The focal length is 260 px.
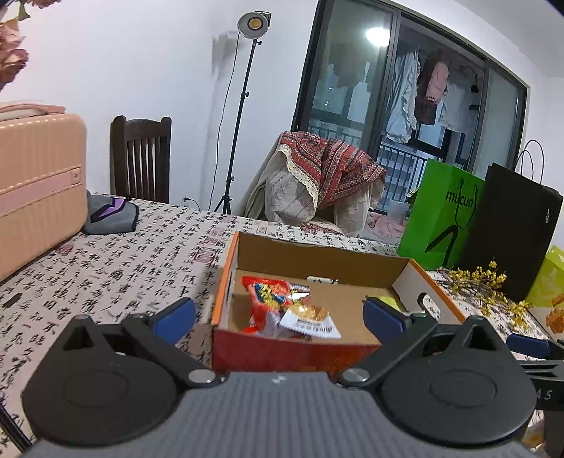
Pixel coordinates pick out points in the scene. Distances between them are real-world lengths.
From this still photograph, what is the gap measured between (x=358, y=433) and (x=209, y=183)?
187.8 centimetres

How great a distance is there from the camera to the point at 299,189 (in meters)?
1.12

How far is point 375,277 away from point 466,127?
314.6cm

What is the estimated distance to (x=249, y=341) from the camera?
0.22 m

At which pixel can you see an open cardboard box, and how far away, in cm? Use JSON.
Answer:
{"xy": [300, 352], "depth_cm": 22.9}

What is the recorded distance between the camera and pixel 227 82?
151.4 centimetres

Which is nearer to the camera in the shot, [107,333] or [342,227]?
[107,333]

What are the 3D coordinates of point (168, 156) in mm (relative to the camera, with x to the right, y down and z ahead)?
(-493, -346, 1061)

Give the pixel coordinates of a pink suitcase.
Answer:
(39,183)

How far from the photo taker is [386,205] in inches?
141.88

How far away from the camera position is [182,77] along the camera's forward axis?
3.536 feet

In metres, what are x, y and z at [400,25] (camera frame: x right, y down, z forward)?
(1.089, -1.881, 1.621)

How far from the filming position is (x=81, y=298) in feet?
0.92

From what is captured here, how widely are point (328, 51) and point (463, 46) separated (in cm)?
141.2

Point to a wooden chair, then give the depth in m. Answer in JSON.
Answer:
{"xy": [141, 159], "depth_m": 0.876}

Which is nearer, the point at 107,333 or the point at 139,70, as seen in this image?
the point at 107,333

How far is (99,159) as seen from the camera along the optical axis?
0.65 metres

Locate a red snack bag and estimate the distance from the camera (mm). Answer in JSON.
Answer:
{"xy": [268, 296], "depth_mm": 339}

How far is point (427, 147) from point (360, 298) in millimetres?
3904

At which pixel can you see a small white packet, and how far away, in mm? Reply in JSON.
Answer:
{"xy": [310, 322], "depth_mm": 273}

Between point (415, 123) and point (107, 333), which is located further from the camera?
point (415, 123)

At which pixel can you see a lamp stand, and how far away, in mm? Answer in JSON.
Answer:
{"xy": [240, 116], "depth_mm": 1569}

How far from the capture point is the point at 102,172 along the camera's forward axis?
681 millimetres
